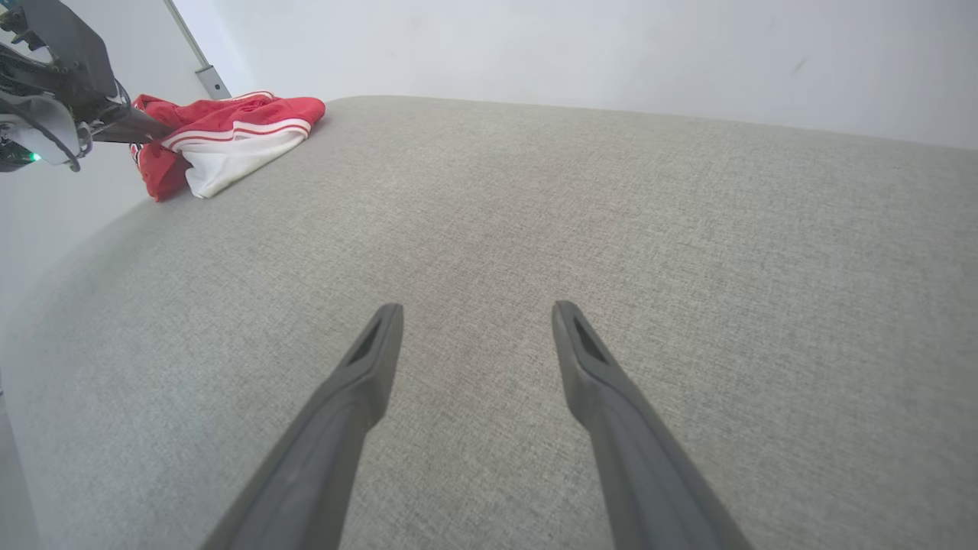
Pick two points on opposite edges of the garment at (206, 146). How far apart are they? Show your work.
Physical span: about 16.6 cm
Endpoints: (131, 148), (298, 144)
Span in pixels = sqrt((298 - 131)^2 + (148 - 144)^2) = 167 px
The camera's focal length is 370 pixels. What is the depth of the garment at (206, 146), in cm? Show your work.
Distance from the camera = focal length * physical span / span in pixels = 370 * 16.6 / 167 = 36.8 cm
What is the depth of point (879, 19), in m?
0.30
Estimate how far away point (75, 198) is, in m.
0.73
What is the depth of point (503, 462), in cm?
12.9
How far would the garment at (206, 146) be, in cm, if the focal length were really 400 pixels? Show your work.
Distance from the camera = focal length * physical span / span in pixels = 400 * 16.6 / 167 = 39.8 cm
